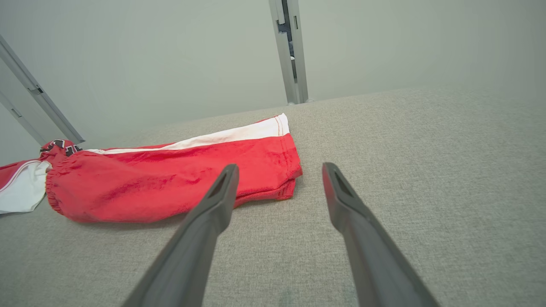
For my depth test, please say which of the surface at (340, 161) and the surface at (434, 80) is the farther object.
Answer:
The surface at (434, 80)
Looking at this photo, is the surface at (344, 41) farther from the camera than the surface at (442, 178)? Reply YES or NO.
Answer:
YES
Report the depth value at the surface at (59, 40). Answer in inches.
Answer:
~27.4 inches
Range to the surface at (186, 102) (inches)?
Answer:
~32.0 inches
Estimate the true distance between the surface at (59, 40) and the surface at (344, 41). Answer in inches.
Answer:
~38.6 inches
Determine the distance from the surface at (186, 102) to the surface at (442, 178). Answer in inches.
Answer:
~32.2 inches
